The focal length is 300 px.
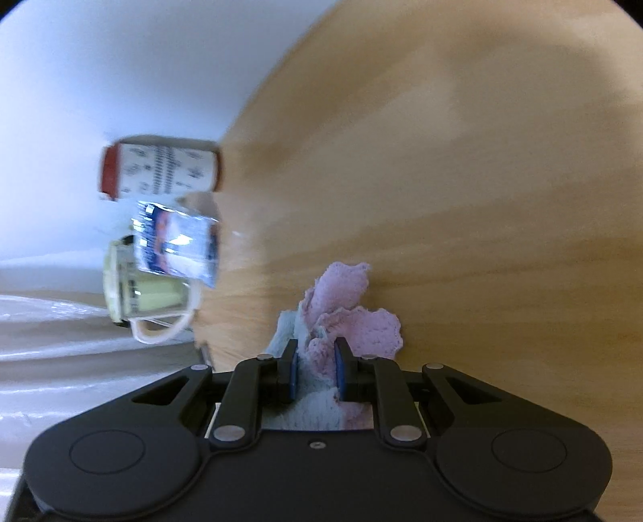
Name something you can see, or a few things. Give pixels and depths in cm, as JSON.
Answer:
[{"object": "lidded jar", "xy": [141, 293], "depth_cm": 50.9}]

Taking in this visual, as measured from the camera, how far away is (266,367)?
0.316 feet

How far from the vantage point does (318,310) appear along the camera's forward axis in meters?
0.147

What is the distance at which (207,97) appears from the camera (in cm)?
30.4

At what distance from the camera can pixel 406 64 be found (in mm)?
145

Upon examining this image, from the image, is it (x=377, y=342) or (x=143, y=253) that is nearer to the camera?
(x=377, y=342)

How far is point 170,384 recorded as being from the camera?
0.250 feet

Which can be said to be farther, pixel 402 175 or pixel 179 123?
pixel 179 123

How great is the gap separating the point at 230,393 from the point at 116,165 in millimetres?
388

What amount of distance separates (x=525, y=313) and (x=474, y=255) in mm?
38

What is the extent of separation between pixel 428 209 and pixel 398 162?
0.115 feet

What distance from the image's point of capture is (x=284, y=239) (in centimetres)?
28.3

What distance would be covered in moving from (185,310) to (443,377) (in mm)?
606

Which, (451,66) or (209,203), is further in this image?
(209,203)

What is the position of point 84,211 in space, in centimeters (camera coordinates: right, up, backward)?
(-54.0, 16.3, -55.9)

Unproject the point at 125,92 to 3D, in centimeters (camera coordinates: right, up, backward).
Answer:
(-21.2, 21.2, -24.9)

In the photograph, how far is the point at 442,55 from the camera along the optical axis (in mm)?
123

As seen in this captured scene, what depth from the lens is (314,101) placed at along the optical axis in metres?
0.221
